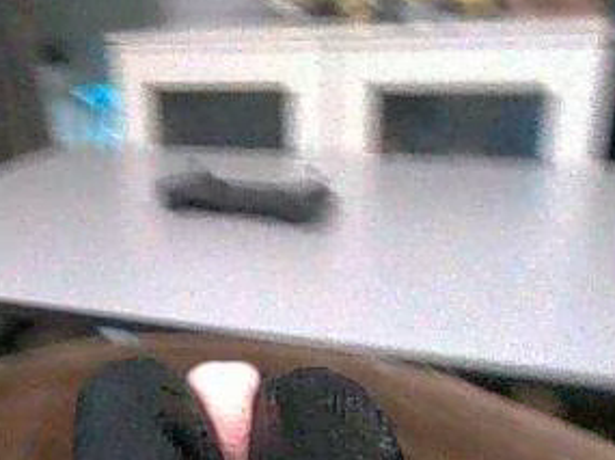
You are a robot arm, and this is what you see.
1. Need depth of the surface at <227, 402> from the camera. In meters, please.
0.097 meters
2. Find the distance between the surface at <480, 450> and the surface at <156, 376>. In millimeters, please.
467 millimeters
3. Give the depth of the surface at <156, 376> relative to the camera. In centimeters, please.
8.5 centimeters
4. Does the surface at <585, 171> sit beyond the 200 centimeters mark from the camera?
nope
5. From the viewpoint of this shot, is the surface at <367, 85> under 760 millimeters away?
nope
